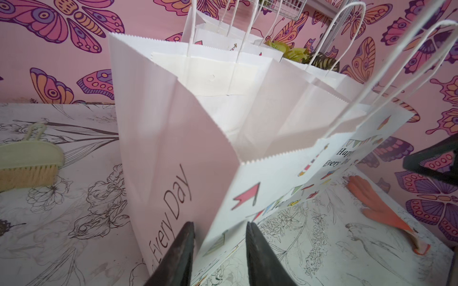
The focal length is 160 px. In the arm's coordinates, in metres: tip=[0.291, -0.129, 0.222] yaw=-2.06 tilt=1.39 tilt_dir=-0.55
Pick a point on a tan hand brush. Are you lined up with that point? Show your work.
Tan hand brush: pixel (31, 159)
Where the gripper would land if lowered straight down: (221, 230)
Gap right in the picture ≈ -0.304 m
Gap up in the picture ≈ 0.167 m
Picture right, in the arm's axes = (cos(yaw), sin(yaw)) = (cos(-2.06), sin(-2.06)) = (-0.470, -0.883)
Picture up, in the arm's axes = (-sin(yaw), cos(yaw)) = (0.883, -0.470)
Move = gap right × picture right + gap up × picture up = -0.304 × (-0.470, -0.883) + 0.167 × (0.883, -0.470) = (0.290, 0.190) m
Target = tip + move = (0.291, -0.129) + (0.290, 0.190) = (0.581, 0.061) m
Length of the move = √(0.290² + 0.190²) = 0.347 m
Lined up (within 0.02 m)? 0.347 ≥ 0.02, so no
